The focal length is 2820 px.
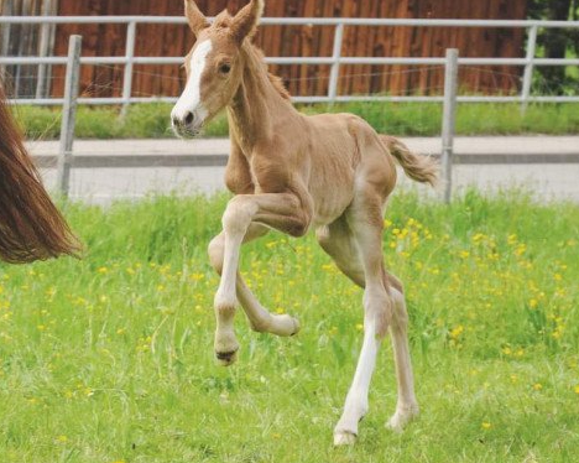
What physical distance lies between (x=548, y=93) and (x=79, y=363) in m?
22.5

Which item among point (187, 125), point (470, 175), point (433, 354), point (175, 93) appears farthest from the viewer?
point (175, 93)

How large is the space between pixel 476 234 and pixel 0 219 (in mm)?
7687

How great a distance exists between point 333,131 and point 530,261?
6243mm

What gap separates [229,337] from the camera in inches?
310

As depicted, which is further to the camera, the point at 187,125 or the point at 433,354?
the point at 433,354

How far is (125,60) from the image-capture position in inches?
941

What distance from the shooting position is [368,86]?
3179cm

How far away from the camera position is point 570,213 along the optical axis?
1807cm

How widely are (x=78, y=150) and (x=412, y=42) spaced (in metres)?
11.8

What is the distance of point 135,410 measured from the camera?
10630 millimetres

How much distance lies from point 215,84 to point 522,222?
9.48 meters

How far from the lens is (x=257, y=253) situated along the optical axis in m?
15.1

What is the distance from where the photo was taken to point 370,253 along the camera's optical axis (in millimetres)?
9691

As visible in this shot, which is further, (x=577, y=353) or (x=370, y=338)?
(x=577, y=353)

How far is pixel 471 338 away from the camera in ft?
42.3

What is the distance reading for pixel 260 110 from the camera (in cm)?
856

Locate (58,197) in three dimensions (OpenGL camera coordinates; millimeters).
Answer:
(-1449, 214, -17699)

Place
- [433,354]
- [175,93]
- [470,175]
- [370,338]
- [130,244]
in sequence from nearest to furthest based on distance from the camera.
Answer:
[370,338] → [433,354] → [130,244] → [470,175] → [175,93]

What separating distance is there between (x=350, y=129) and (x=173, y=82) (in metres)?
21.5

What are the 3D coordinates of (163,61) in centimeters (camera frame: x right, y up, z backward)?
(-102, 139, -2300)

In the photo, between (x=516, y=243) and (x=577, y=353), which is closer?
(x=577, y=353)

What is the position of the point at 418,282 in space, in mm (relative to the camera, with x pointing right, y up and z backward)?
(637, -253, -13916)
